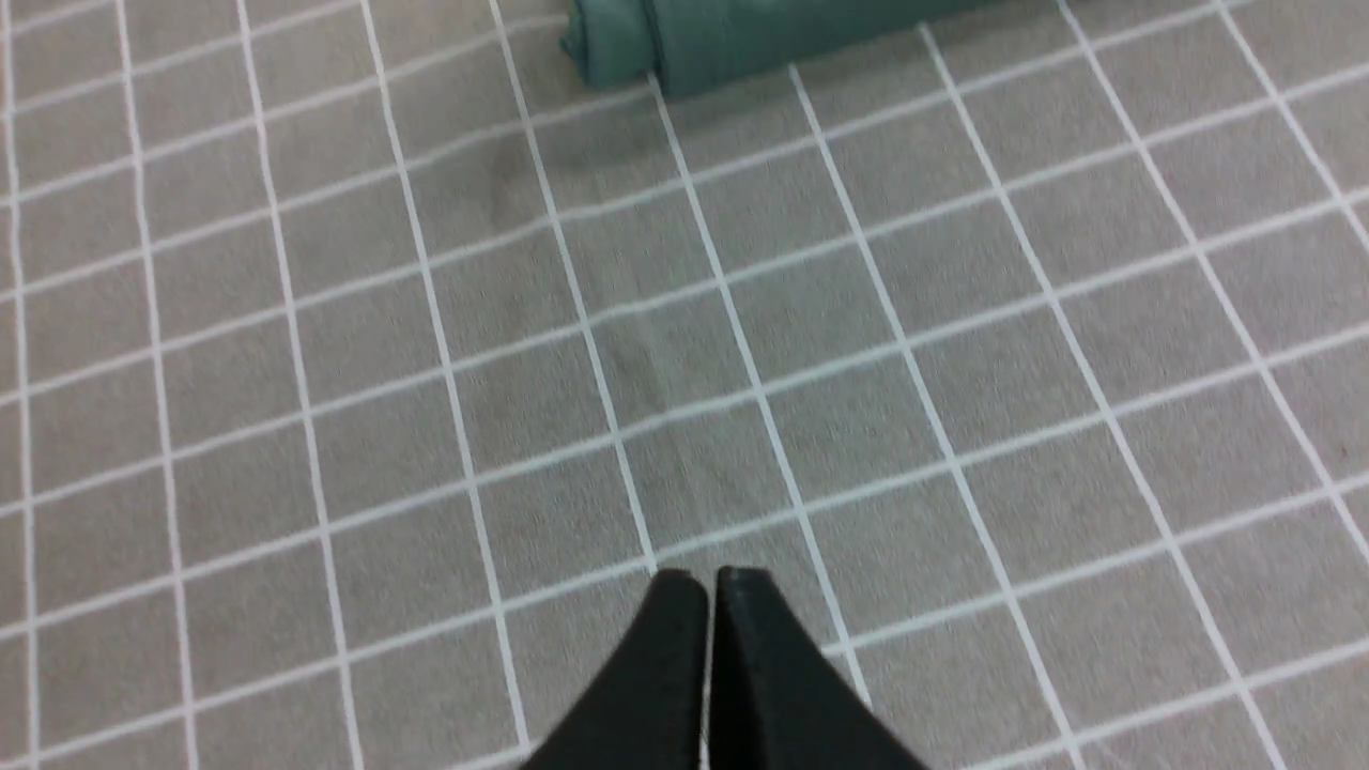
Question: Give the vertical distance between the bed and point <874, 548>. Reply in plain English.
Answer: Its height is 0.0 cm.

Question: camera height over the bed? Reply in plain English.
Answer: The camera is at 28.7 cm.

